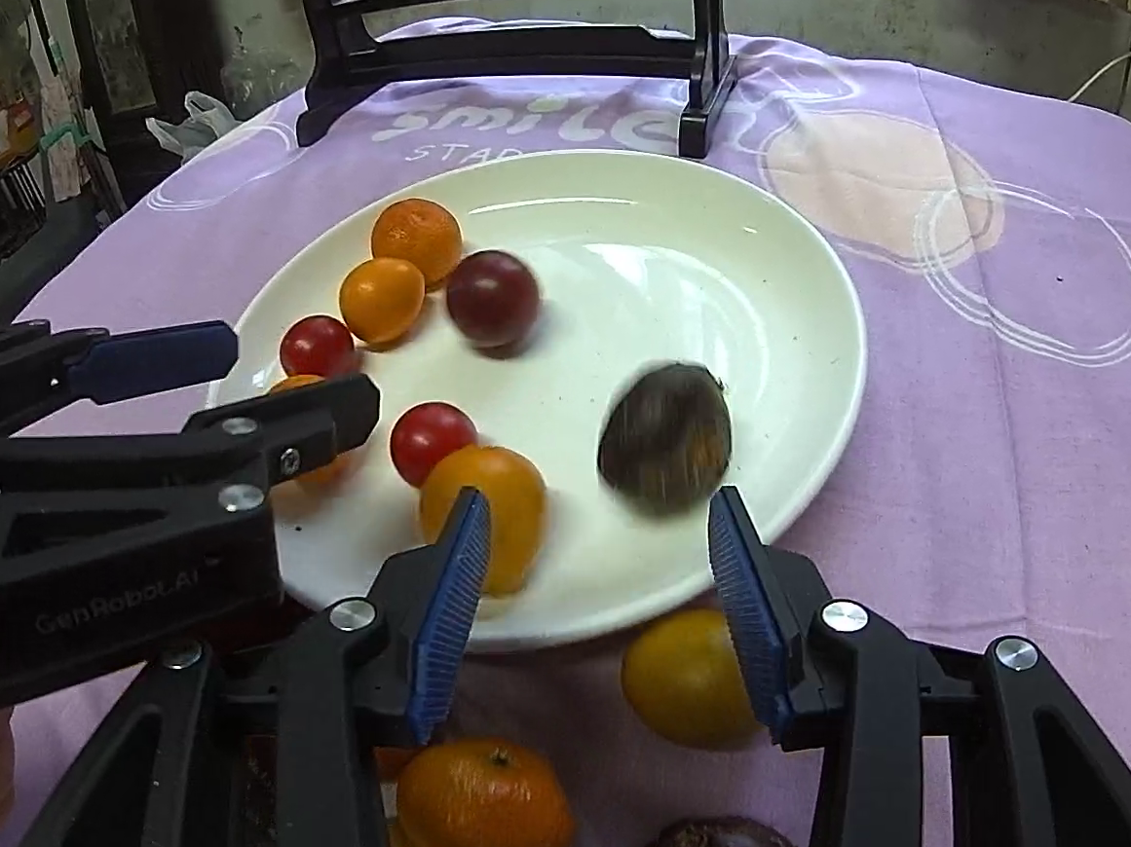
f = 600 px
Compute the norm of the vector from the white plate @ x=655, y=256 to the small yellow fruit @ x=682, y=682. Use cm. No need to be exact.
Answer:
19 centimeters
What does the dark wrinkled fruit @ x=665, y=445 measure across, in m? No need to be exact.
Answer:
0.04 meters
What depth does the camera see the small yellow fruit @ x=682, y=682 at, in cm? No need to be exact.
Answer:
13 centimeters
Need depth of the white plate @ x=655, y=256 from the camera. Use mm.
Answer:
272 millimeters
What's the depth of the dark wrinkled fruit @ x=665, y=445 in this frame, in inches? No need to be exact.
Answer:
7 inches
